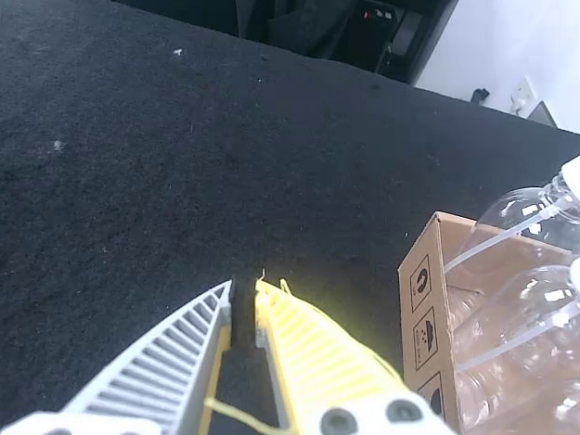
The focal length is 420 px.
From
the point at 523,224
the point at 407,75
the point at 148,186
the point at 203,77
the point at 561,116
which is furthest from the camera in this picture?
the point at 407,75

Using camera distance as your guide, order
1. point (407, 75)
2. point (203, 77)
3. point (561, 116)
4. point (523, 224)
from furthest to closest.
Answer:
1. point (407, 75)
2. point (561, 116)
3. point (203, 77)
4. point (523, 224)

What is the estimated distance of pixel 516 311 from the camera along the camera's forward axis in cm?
17.4

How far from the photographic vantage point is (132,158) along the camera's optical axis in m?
0.283

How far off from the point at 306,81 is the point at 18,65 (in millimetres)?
238

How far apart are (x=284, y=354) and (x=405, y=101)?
363mm

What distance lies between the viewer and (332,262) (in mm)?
265

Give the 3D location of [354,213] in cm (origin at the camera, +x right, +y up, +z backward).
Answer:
(4.6, 0.3, -29.7)

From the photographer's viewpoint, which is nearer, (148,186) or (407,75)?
(148,186)

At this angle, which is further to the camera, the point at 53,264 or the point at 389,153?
the point at 389,153

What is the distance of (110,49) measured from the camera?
1.169 ft

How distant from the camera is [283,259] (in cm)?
25.8

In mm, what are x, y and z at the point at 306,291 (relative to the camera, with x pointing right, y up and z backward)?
(10, -43, -247)

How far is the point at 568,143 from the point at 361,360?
44.4 cm

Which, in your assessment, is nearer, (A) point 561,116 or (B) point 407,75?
(A) point 561,116

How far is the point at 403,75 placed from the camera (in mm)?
2071

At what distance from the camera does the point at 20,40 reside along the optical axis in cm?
33.7

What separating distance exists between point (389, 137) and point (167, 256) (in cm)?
22.1

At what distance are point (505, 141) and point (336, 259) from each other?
0.244 meters

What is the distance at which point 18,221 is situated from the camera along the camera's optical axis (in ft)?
0.767

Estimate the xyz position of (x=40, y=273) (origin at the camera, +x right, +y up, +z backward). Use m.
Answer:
(-0.130, -0.029, -0.218)

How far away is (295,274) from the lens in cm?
25.3

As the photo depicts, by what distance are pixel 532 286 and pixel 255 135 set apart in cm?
22.1
